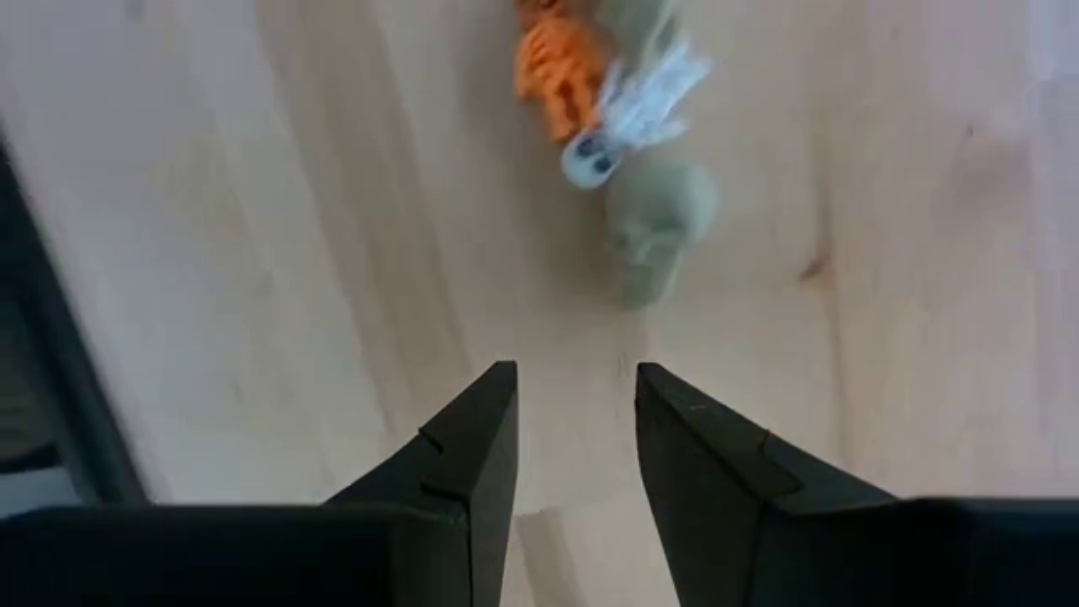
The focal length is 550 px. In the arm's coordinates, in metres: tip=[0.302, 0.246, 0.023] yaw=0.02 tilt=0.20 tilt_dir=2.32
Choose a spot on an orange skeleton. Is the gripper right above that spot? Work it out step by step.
Orange skeleton: pixel (560, 53)
Going straight down, the gripper lands at: (591, 354)
Gap right in the picture ≈ -0.008 m
Gap up in the picture ≈ 0.066 m
Picture right, in the arm's axes = (cos(yaw), sin(yaw)) = (cos(0.02), sin(0.02)) = (1.000, 0.020)
Picture up, in the arm's axes = (-sin(yaw), cos(yaw)) = (-0.020, 1.000)
Move = gap right · picture right + gap up · picture up = -0.008 · (1.000, 0.020) + 0.066 · (-0.020, 1.000) = (-0.009, 0.066) m
Goal = tip + move = (0.302, 0.246) + (-0.009, 0.066) = (0.293, 0.312) m
Length of the move = √((-0.009)² + 0.066²) = 0.067 m
Lined up (within 0.02 m)? 0.067 ≥ 0.02, so no
